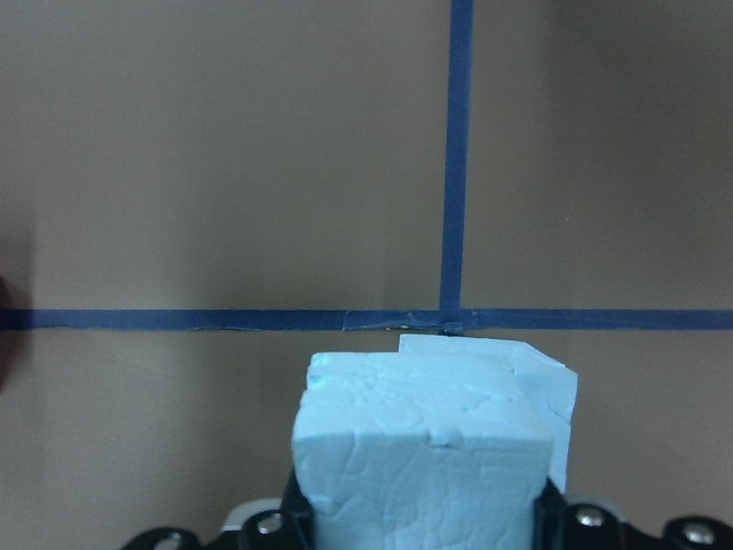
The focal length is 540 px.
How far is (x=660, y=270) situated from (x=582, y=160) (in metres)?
0.062

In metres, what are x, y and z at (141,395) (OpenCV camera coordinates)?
(-0.106, 0.055, 0.242)

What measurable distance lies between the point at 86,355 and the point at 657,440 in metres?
0.268

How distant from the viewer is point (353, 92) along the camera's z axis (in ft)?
0.729

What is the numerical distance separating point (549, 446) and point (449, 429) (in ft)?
0.073

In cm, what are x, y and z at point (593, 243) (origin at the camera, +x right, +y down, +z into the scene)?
(9.7, -1.3, 23.8)

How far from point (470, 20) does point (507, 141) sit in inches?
2.04

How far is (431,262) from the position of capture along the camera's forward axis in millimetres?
236

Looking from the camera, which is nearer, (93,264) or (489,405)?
(489,405)

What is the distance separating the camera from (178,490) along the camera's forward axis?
0.252 metres

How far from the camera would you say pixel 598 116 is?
22.8 centimetres

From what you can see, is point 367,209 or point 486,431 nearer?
point 486,431

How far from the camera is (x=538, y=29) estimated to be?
0.222m

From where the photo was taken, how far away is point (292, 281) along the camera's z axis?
23.5cm

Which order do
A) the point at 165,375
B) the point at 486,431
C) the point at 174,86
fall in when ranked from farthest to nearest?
the point at 165,375 > the point at 174,86 > the point at 486,431

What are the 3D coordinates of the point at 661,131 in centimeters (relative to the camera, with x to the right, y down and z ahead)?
(12.3, -6.1, 23.0)

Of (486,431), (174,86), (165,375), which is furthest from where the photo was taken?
(165,375)

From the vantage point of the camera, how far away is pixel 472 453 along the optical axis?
0.387ft

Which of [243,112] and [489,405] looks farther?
[243,112]

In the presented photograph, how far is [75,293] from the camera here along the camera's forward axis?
0.234m

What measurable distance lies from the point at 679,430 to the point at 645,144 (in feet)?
0.447

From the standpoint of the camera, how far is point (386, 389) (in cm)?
13.6
